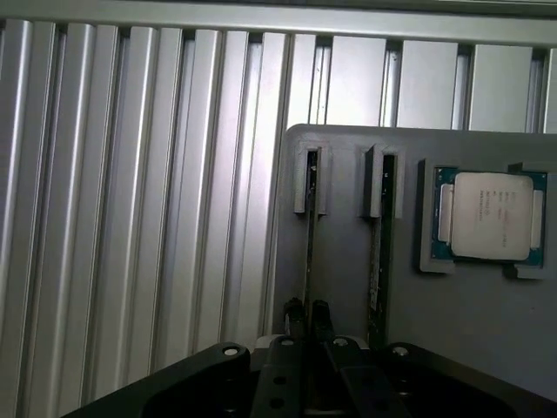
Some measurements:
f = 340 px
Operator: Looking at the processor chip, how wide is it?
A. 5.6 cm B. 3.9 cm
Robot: B. 3.9 cm
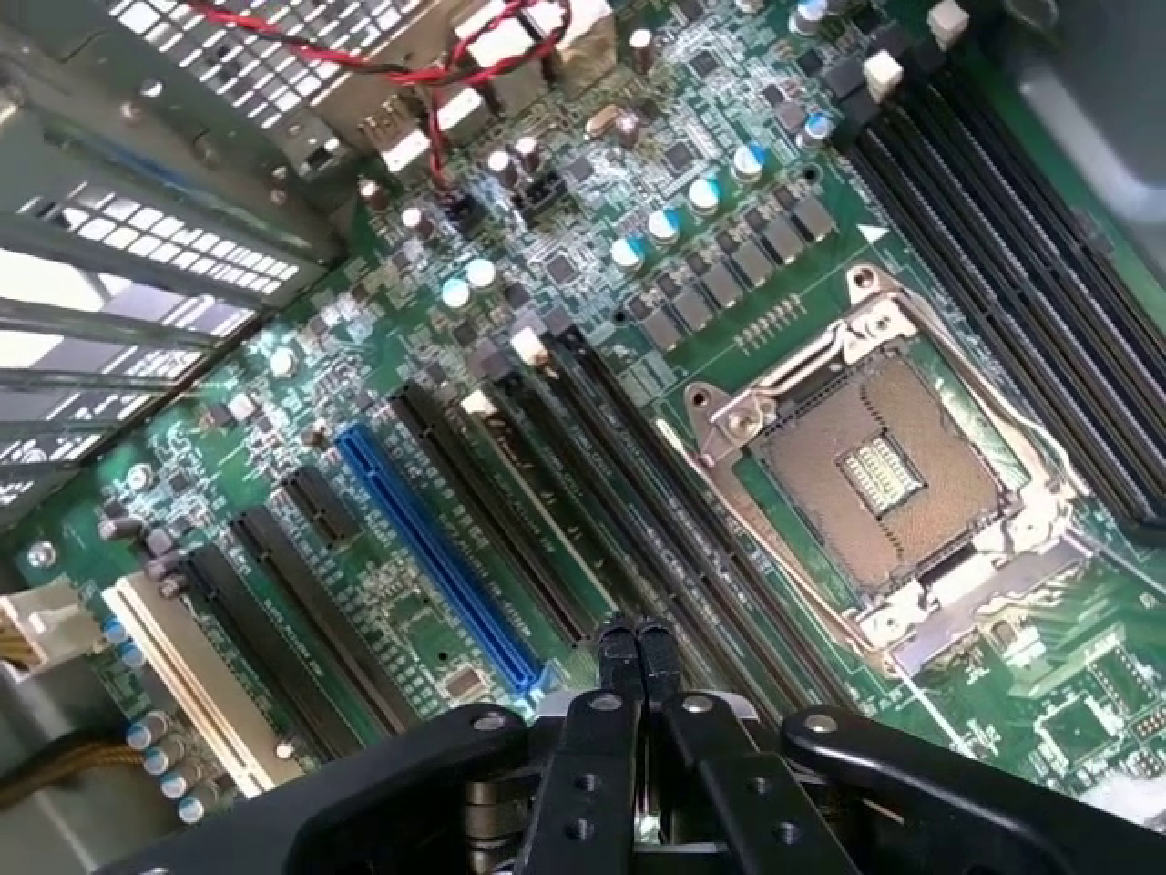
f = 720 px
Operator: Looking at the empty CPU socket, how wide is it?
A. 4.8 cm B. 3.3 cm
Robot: A. 4.8 cm
